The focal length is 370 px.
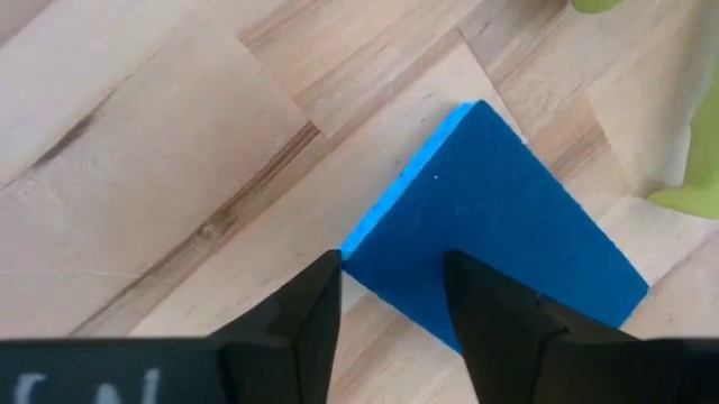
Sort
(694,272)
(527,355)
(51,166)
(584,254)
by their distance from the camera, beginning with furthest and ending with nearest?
1. (694,272)
2. (584,254)
3. (51,166)
4. (527,355)

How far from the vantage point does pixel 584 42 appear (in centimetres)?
11.8

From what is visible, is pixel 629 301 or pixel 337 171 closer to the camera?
pixel 337 171

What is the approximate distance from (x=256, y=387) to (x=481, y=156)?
0.08 m

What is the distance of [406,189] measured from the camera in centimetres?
9.9

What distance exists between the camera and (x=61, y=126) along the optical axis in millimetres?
88

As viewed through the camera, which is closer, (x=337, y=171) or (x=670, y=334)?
(x=337, y=171)

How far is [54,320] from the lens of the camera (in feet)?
0.32

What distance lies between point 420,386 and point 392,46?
11.8 centimetres

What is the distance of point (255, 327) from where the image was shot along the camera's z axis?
62mm

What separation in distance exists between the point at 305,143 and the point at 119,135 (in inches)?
1.84

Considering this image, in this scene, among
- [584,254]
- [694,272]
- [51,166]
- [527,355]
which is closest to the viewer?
[527,355]

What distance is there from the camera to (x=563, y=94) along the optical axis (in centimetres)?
12.1

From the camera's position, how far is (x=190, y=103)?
9.4 centimetres

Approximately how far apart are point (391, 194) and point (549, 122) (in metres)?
0.06

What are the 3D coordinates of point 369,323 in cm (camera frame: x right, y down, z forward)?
(0.2, 4.0, 12.3)

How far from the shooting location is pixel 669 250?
15.2 cm

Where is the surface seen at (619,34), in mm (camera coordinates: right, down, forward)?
(86, -58, 121)

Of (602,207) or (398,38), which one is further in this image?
(602,207)

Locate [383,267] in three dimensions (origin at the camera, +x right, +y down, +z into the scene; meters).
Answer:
(0.006, 0.017, 0.102)

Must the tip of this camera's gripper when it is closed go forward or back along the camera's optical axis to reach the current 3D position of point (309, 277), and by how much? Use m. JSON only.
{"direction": "back", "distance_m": 0.025}

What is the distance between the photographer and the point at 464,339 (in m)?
0.09

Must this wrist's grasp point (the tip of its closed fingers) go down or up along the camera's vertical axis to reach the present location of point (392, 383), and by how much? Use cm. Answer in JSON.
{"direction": "down", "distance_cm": 4.6}

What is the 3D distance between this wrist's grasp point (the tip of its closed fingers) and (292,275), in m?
0.03

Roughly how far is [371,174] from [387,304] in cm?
4.5

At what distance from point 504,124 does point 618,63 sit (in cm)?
5.9

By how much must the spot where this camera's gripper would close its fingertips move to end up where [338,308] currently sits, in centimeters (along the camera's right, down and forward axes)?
(-1.6, 0.8, -1.3)
